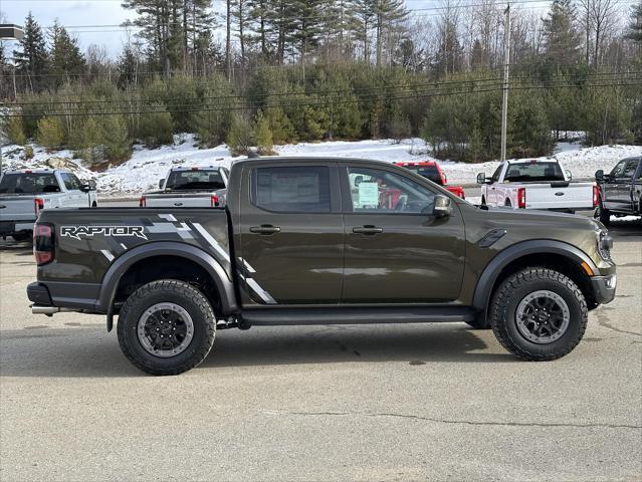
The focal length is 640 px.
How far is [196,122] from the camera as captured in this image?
163 feet

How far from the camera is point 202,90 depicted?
52.2 m

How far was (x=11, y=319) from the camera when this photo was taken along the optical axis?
836cm

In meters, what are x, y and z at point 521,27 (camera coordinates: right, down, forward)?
(21.19, -22.52, 67.81)

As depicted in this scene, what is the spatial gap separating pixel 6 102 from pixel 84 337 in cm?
5223

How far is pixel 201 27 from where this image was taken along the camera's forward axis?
67250 millimetres

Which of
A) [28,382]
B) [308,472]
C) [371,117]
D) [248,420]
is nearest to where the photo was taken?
[308,472]

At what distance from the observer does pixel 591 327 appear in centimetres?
727

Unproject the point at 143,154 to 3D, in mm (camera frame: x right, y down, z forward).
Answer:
(-13501, -6598, 48812)

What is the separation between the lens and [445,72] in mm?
56781

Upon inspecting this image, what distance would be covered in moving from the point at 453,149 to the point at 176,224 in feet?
132

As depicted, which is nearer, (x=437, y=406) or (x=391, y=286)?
(x=437, y=406)

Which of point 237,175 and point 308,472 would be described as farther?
point 237,175

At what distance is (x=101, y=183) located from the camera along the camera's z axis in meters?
41.1

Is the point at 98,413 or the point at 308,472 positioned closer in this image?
the point at 308,472

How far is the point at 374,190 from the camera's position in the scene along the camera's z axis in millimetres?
5949

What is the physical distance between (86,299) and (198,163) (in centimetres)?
3869

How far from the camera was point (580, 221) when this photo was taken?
603cm

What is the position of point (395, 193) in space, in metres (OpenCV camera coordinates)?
(0.69, -0.44, 5.95)

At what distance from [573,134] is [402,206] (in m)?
45.0

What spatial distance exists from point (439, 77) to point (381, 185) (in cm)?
5070

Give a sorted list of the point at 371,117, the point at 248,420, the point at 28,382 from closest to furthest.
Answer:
1. the point at 248,420
2. the point at 28,382
3. the point at 371,117

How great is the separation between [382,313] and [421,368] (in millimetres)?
622
